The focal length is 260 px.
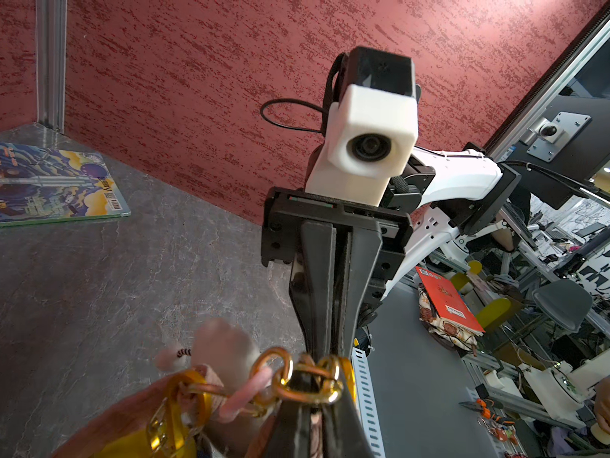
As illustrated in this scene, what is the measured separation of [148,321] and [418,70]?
728mm

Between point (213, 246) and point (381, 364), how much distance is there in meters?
0.460

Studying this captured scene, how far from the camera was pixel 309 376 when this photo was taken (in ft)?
0.278

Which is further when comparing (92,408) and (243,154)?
(243,154)

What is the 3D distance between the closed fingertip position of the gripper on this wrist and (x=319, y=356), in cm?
2.6

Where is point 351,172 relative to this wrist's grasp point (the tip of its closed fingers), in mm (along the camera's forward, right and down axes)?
(32, 19, -76)

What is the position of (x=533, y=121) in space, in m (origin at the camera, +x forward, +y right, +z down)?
(0.612, 0.569, -0.249)

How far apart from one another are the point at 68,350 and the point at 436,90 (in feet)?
2.699

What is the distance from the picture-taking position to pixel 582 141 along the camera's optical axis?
21.39 inches

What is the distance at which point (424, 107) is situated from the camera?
0.632m

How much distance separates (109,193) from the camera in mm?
549

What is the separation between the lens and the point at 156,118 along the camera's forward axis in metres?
0.662

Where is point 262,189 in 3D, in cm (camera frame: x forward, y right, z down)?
(75.7, -12.2, -10.8)

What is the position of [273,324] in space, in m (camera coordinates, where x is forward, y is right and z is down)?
(0.529, -0.063, 0.181)

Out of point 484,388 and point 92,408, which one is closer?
point 92,408

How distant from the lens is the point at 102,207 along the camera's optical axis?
0.518 meters

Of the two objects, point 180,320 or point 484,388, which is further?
point 484,388

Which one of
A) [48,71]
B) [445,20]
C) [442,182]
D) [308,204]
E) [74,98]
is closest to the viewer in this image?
[308,204]

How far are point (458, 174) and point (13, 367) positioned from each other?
0.581 metres

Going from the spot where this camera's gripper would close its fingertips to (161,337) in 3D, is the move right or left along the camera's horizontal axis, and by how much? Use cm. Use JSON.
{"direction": "left", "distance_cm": 22.7}

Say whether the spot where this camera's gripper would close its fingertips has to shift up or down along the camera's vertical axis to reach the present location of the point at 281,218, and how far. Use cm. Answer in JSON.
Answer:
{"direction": "up", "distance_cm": 5.6}

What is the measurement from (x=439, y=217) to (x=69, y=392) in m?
0.573

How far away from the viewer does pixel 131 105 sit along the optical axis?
646 millimetres

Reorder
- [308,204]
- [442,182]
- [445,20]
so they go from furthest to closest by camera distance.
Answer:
[445,20] > [442,182] > [308,204]

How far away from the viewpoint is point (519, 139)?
647 mm

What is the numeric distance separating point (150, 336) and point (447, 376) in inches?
27.80

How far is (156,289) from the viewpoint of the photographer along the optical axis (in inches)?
18.18
